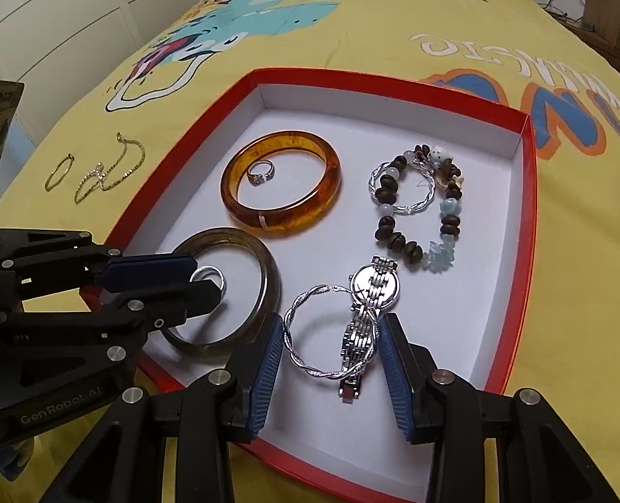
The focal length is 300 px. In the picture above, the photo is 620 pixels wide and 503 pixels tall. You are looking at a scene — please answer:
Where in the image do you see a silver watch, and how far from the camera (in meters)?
(374, 282), 0.137 meters

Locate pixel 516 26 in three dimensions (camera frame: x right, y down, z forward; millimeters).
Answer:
(374, -419, 326)

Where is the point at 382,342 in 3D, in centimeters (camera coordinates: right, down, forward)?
(2.7, 3.5, 10.8)

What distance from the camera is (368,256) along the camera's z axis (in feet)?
0.478

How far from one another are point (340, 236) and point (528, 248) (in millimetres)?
93

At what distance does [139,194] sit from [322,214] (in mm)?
113

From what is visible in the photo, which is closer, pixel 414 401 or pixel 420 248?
pixel 414 401

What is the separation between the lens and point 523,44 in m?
0.269

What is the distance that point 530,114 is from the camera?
17.2cm

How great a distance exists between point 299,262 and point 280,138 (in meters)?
0.093

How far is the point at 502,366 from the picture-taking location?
0.081 m

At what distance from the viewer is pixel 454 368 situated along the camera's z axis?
111mm

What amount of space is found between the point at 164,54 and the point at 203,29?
0.442 ft

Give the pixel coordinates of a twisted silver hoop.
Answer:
[297,357]

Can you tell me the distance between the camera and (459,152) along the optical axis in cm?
16.5

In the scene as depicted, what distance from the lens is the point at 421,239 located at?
14.3 cm

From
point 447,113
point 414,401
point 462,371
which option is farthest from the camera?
point 447,113

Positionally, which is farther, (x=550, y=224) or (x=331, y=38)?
(x=331, y=38)

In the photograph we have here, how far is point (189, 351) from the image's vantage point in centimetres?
13.4
